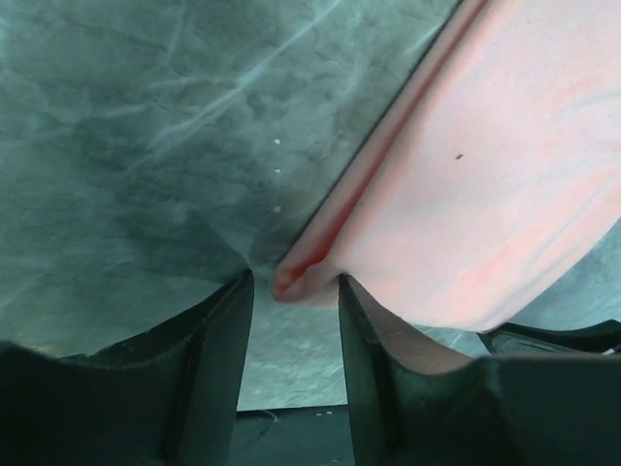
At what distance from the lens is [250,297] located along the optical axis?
144mm

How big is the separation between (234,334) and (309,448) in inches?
8.58

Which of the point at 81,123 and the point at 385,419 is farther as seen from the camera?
the point at 81,123

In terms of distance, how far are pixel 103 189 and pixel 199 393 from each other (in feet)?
0.201

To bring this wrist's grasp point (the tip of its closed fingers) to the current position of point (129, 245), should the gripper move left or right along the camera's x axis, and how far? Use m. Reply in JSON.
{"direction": "left", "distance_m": 0.050}

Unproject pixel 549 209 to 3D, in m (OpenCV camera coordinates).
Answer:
(0.131, -0.014, 0.204)

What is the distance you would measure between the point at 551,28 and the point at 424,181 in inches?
2.65

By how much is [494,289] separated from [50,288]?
0.733 ft

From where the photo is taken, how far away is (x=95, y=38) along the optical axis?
0.273 ft

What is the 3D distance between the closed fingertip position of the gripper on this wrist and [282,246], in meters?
0.014

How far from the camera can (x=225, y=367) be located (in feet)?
0.343

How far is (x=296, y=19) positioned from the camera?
0.334 ft

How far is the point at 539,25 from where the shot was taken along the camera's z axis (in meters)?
0.129

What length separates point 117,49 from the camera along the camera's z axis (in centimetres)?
8.6

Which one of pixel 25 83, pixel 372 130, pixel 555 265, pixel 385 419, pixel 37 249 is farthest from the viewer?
pixel 555 265

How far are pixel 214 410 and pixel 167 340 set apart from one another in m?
0.027

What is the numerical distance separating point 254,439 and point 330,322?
99 millimetres

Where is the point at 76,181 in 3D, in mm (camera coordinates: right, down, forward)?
(-61, -14, 99)

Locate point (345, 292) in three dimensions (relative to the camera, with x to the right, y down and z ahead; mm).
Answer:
(12, 19, 126)

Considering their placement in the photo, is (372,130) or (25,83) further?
(372,130)

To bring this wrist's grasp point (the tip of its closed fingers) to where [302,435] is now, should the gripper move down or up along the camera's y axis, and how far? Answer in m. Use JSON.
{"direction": "down", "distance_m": 0.123}

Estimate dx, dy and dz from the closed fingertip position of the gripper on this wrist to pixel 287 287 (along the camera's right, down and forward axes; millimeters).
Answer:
(-3, 4, 5)

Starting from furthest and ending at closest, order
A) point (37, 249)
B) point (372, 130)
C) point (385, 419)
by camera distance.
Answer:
point (372, 130) → point (37, 249) → point (385, 419)

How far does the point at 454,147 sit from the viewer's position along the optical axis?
140 millimetres

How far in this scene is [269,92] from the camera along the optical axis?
110mm

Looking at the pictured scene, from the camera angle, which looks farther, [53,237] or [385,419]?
[53,237]

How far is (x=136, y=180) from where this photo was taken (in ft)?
0.349
